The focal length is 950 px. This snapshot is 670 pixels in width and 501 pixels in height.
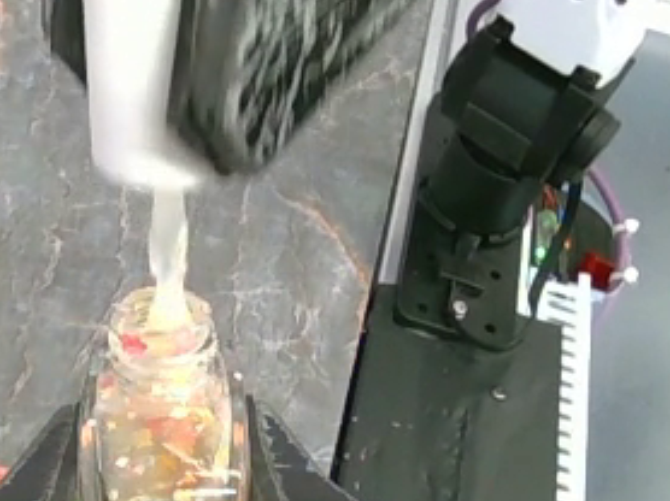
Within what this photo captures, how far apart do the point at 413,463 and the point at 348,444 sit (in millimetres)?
35

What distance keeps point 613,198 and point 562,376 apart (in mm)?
144

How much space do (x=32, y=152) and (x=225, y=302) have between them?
0.154 meters

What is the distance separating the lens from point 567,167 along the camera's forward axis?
1.720 feet

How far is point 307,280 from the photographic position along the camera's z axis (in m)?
0.558

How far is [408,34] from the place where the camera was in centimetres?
72.3

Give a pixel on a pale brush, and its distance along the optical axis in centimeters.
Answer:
(169,242), 9.9 centimeters

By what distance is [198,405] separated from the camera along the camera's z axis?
0.353 ft

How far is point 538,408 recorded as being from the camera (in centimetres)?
54.3

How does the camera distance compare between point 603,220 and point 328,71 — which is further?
point 603,220

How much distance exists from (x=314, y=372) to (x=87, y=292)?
0.133 meters

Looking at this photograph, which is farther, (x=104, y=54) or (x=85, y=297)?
(x=85, y=297)

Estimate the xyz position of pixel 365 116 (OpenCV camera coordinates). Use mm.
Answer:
(18, -90, 657)

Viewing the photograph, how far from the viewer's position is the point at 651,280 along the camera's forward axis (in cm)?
62.6

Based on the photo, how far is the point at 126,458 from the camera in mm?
105

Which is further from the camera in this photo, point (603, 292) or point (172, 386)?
point (603, 292)

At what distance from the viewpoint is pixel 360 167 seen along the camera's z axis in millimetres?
626

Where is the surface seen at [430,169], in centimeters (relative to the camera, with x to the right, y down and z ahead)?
(5.7, -5.0, 61.0)

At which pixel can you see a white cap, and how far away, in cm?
[138,13], 8.5 cm
